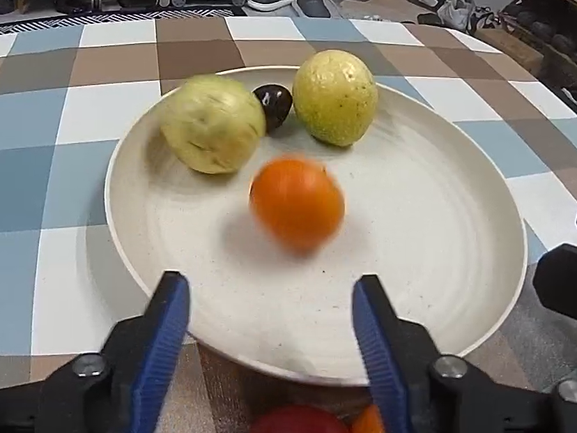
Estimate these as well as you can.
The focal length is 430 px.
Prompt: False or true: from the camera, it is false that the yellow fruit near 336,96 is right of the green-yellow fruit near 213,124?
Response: false

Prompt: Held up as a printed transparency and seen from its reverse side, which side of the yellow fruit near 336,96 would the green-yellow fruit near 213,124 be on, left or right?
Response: right

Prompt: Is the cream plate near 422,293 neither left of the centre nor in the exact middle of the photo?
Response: yes

